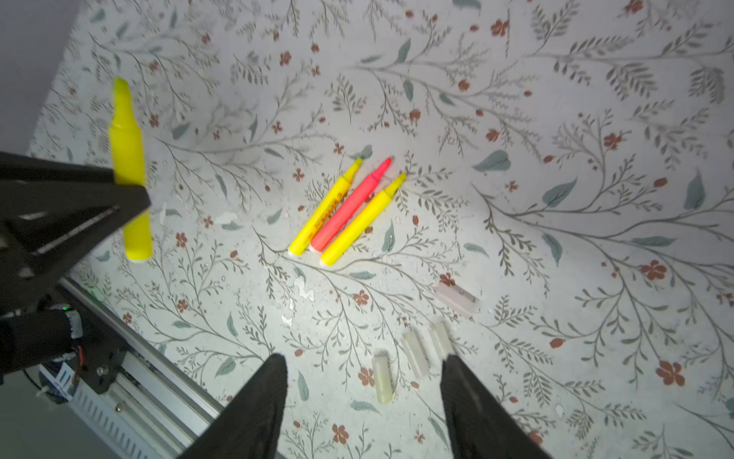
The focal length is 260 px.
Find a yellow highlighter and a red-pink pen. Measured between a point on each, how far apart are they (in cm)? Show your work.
Yellow highlighter: at (345, 240), depth ≈ 26.4 cm
Red-pink pen: at (322, 238), depth ≈ 27.1 cm
Offset in the image plane ≈ 2.5 cm
Depth offset = 27.1 − 26.4 = 0.7 cm
Straight-line distance = √(offset in the image plane² + depth offset²) = √(2.5² + 0.7²) = 2.6 cm
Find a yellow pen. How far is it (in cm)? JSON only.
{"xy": [126, 136], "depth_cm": 15.0}
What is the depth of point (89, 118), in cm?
38.7
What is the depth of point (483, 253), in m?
0.243
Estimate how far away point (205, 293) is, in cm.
31.6
